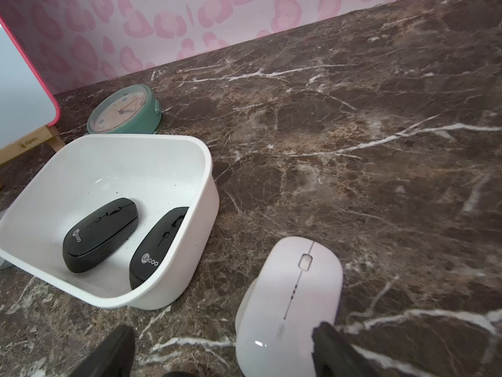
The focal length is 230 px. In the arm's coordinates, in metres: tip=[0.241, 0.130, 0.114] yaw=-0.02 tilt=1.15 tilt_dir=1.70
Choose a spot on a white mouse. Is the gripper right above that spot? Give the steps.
White mouse: at (291, 298)
Going straight down, the gripper lands at: (256, 361)
Offset right in the image: about 0.029 m
Offset up in the image: about 0.034 m
Image right, in the arm's axes = (cos(yaw), sin(yaw)) = (cos(-0.02), sin(-0.02)) = (1.000, -0.020)
Image up, in the arm's axes = (-sin(yaw), cos(yaw)) = (0.020, 1.000)
Move = offset right * image right + offset up * image up = 0.029 * (1.000, -0.020) + 0.034 * (0.020, 1.000) = (0.030, 0.033) m
Goal = tip + move = (0.241, 0.130) + (0.030, 0.033) = (0.271, 0.163) m
Distance to move = sqrt(0.030^2 + 0.033^2) = 0.045 m
Lined up (within 0.02 m)? 0.045 >= 0.02, so no
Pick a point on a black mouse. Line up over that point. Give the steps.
Black mouse: at (102, 231)
Going straight down, the gripper lands at: (256, 361)
Offset right in the image: about -0.161 m
Offset up in the image: about 0.119 m
Image right, in the arm's axes = (cos(yaw), sin(yaw)) = (cos(-0.02), sin(-0.02)) = (1.000, -0.020)
Image up, in the arm's axes = (-sin(yaw), cos(yaw)) = (0.020, 1.000)
Move = offset right * image right + offset up * image up = -0.161 * (1.000, -0.020) + 0.119 * (0.020, 1.000) = (-0.159, 0.122) m
Goal = tip + move = (0.241, 0.130) + (-0.159, 0.122) = (0.082, 0.252) m
Distance to move = sqrt((-0.159)^2 + 0.122^2) = 0.200 m
Lined up before the move (within 0.02 m)? 0.200 >= 0.02, so no
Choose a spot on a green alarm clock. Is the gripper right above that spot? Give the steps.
Green alarm clock: at (129, 113)
Going straight down, the gripper lands at: (256, 361)
Offset right in the image: about -0.178 m
Offset up in the image: about 0.330 m
Image right, in the arm's axes = (cos(yaw), sin(yaw)) = (cos(-0.02), sin(-0.02)) = (1.000, -0.020)
Image up, in the arm's axes = (-sin(yaw), cos(yaw)) = (0.020, 1.000)
Move = offset right * image right + offset up * image up = -0.178 * (1.000, -0.020) + 0.330 * (0.020, 1.000) = (-0.171, 0.334) m
Goal = tip + move = (0.241, 0.130) + (-0.171, 0.334) = (0.070, 0.464) m
Distance to move = sqrt((-0.171)^2 + 0.334^2) = 0.375 m
Lined up (within 0.02 m)? 0.375 >= 0.02, so no
